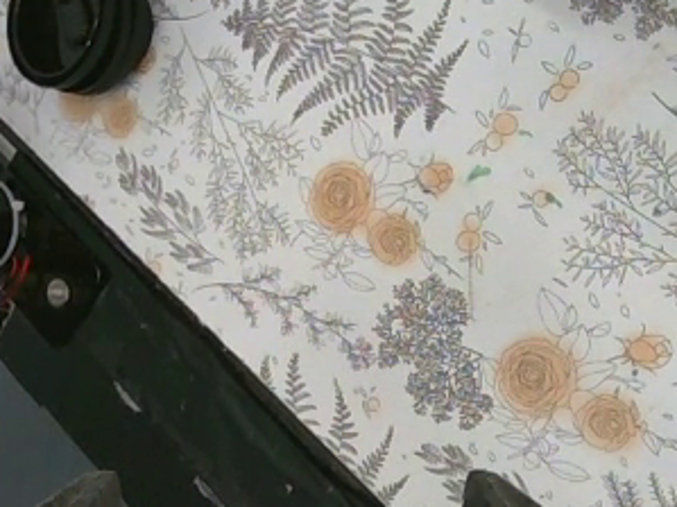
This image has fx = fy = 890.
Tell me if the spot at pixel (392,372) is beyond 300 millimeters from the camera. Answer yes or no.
yes
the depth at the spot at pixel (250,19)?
From the viewpoint of this photo, the spot at pixel (250,19) is 548 millimeters away.
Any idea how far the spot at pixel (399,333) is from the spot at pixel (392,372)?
The real-world distance between the spot at pixel (399,333) and the spot at pixel (392,372) is approximately 21 millimeters.
